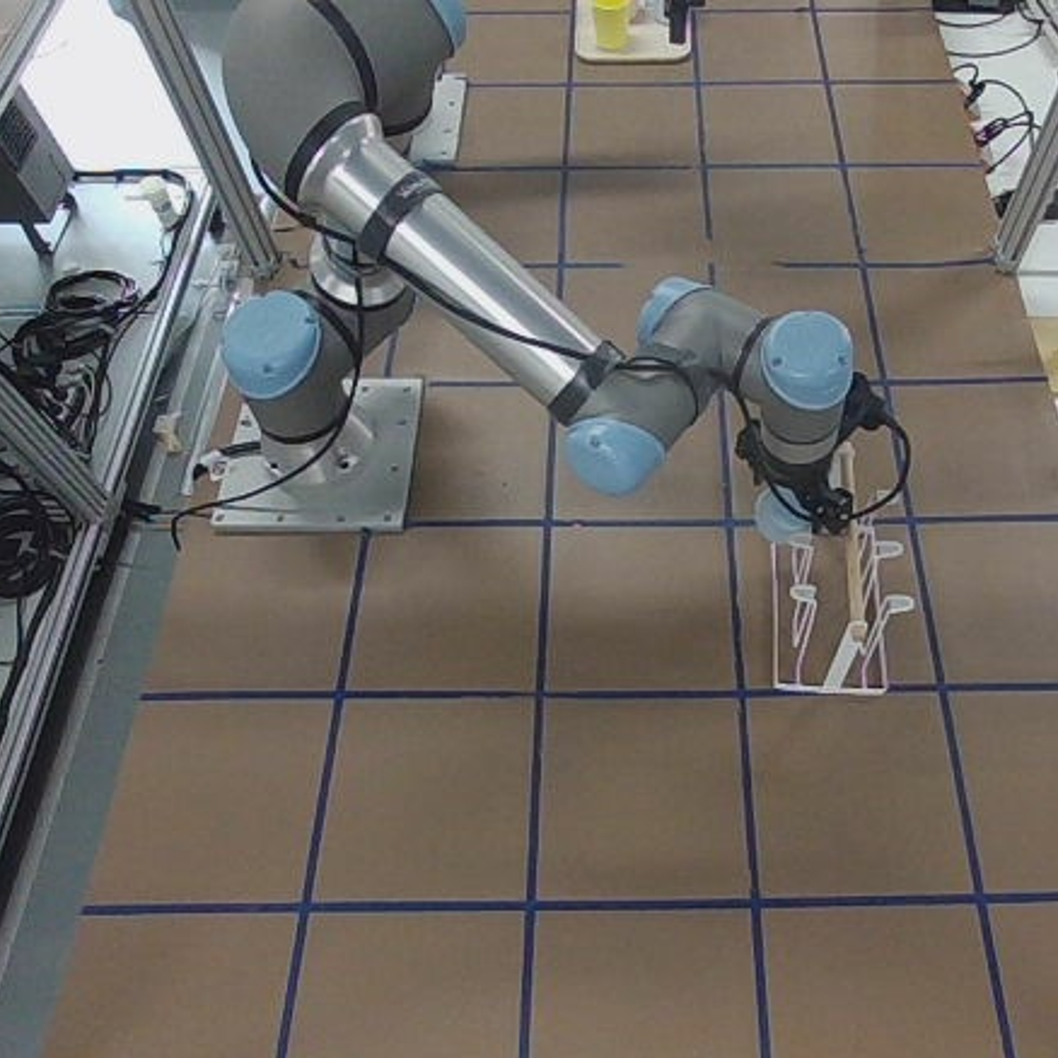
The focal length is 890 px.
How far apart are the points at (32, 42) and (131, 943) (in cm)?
174.8
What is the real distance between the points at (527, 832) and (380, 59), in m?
0.753
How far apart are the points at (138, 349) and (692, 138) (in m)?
1.477
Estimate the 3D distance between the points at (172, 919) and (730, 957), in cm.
58.6
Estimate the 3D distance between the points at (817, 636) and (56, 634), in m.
1.599
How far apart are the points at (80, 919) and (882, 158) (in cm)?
160.3
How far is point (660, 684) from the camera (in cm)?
106.5
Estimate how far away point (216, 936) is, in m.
0.930
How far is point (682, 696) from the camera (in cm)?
105.9
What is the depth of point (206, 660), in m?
1.085
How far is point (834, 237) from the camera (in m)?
1.448
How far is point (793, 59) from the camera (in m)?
1.696
